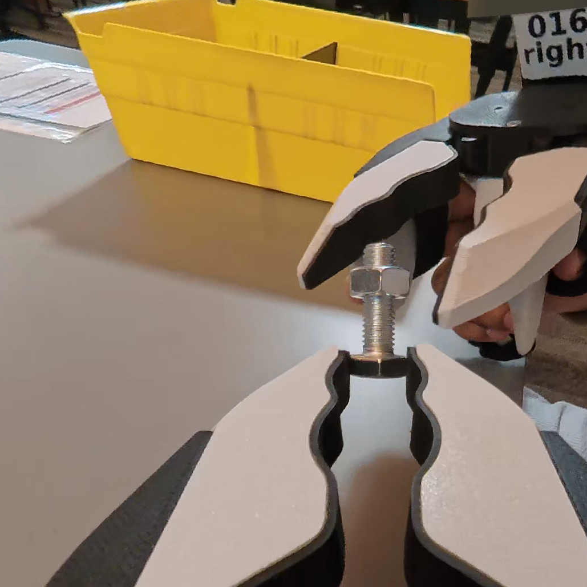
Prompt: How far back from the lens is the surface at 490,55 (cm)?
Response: around 159.5 cm

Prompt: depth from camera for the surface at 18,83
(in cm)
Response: around 65.6 cm

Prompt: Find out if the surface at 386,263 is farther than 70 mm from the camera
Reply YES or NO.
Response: YES

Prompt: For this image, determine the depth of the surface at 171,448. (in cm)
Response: around 21.8 cm

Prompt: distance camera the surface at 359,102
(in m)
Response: around 0.356 m

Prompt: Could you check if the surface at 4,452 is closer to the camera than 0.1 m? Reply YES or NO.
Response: NO

